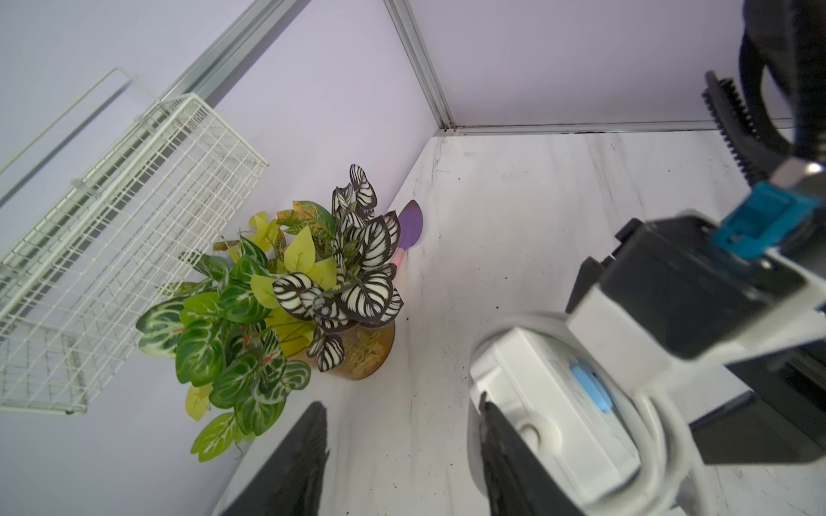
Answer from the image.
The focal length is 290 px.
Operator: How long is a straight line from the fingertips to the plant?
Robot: The distance separating the plant from the fingertips is 25.7 cm.
